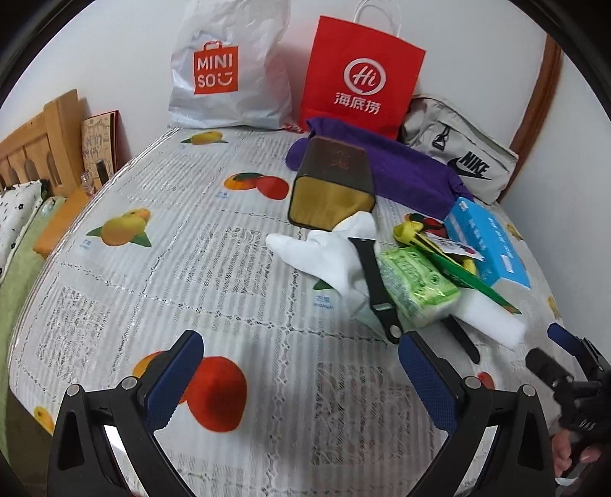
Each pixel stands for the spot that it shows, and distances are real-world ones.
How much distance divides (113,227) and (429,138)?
0.603m

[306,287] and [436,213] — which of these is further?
[436,213]

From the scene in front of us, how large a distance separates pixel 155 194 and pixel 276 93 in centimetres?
29.1

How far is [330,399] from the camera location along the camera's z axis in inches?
5.65

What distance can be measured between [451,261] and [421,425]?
0.491 feet

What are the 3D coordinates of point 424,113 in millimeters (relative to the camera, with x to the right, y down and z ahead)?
(285, -351, 405)

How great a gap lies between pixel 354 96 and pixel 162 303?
497 mm

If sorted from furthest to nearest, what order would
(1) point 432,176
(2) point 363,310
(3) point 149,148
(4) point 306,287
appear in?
1. (1) point 432,176
2. (3) point 149,148
3. (4) point 306,287
4. (2) point 363,310

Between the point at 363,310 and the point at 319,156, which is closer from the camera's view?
the point at 363,310

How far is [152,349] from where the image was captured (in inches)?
5.44

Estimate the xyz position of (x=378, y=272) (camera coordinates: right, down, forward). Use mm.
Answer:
(65, 6, 191)

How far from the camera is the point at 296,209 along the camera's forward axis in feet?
0.772

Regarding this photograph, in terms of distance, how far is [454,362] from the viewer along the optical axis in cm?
17.4

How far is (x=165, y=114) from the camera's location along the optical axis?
0.478 metres

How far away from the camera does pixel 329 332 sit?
17.7 centimetres

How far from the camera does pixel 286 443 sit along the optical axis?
11.9cm

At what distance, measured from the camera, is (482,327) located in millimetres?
161
